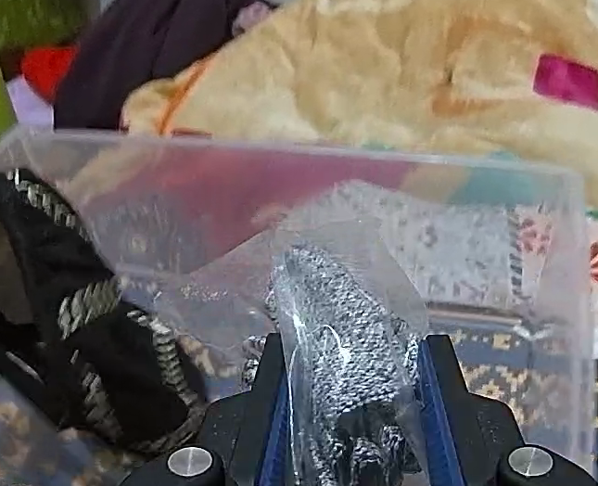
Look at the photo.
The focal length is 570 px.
Operator: How much larger is the depth of the spot at pixel 330,117 than that of the pouch located at 72,325? Answer in cm. Answer in JSON.
Robot: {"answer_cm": 49.4}
Operator: From the camera, how far is the spot at pixel 22,257? Answer in cm. Answer in JSON.
Robot: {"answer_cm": 14.4}
Operator: Estimate the camera's range to the spot at pixel 557,283. Answer in cm. Answer in JSON.
Robot: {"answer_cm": 17.0}
Operator: Give me the depth of the spot at pixel 443,124. Answer in cm. Answer in JSON.
Robot: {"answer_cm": 57.1}
Operator: What's nearer the camera in this picture, the spot at pixel 101,274 or the spot at pixel 159,270? Answer in JSON.
Robot: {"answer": "spot at pixel 101,274"}
Operator: In this image, is the spot at pixel 507,172 over 8.4 cm away from the camera? Answer in JSON.
Robot: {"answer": true}
Operator: Can you estimate how far the pouch located at 72,325 is from the spot at pixel 443,124? Answer in cm. Answer in JSON.
Robot: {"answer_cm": 49.4}
